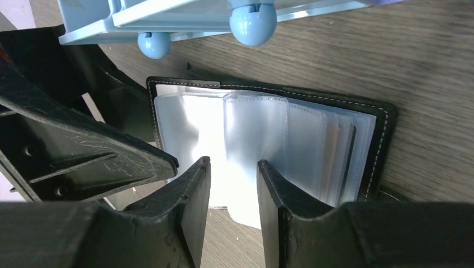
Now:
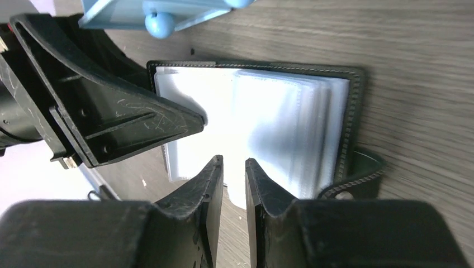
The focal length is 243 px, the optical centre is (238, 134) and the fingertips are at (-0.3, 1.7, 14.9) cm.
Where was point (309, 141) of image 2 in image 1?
[323, 178]
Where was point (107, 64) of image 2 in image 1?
[89, 79]
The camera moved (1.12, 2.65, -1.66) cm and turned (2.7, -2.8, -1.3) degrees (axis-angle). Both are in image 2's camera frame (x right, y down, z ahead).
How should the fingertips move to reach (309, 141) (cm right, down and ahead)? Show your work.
Match in image 1: (323, 178)
Lens distortion: small
Corrected for the turn = (323, 178) rotated by (-2.7, 2.8, 1.3) degrees = (336, 193)
Disparity in y = 193 - 141 = 52 px
Pixels from centre = 193 - 134 = 59 px
Depth = (focal length · move down - pixels from centre · move ahead) / disparity = (243 · 2.65 - 59 · (-1.66)) / 52 = (643.95 - (-97.94)) / 52 = 741.89 / 52 = 14.3 cm
Right of the camera = (x - centre x) · depth / focal length = (309 - 238) · 14.3 / 243 = 4.2 cm
Down from the camera = (y - centre y) · depth / focal length = (141 - 134) · 14.3 / 243 = 0.4 cm
From the fingertips = (right, down, depth) - fingertips = (4.2, 0.4, 14.3) - (-0.3, 1.7, 14.9) = (4.5, -1.3, -0.6) cm
Between the fingers? maybe
